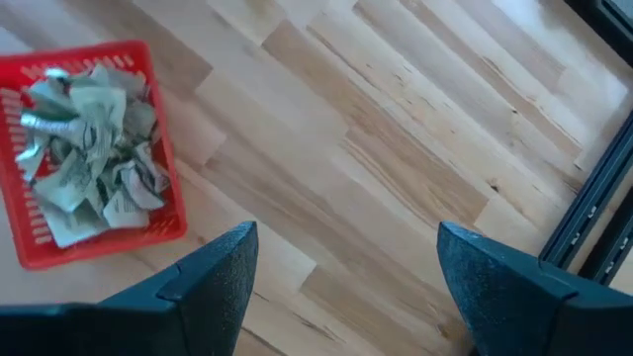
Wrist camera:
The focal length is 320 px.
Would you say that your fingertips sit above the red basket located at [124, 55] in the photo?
No.
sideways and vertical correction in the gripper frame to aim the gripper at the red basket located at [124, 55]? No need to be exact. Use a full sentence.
It's 16 cm left and 6 cm up in the gripper's frame.
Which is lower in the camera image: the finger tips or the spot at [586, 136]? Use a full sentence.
In the camera image, the finger tips appear lower than the spot at [586, 136].
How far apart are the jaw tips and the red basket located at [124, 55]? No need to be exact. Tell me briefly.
It's 24 cm.
